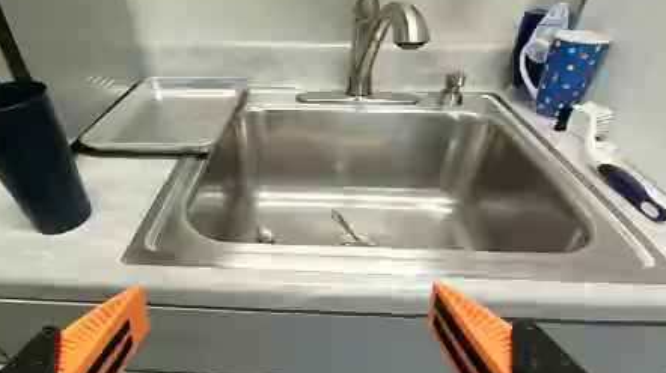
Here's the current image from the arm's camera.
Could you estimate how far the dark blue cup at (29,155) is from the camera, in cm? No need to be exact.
The estimated depth of the dark blue cup at (29,155) from the camera is 39 cm.

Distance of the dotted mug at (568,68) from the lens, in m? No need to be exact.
The dotted mug at (568,68) lies at roughly 0.65 m from the camera.

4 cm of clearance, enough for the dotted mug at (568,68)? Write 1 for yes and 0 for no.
0

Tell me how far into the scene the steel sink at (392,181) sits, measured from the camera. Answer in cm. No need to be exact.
Looking through the camera, the steel sink at (392,181) is about 83 cm away.

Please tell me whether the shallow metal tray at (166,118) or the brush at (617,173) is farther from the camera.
Of the shallow metal tray at (166,118) and the brush at (617,173), the one sitting further away is the shallow metal tray.

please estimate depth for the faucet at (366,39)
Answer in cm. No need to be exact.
In this image, the depth of the faucet at (366,39) is roughly 67 cm.

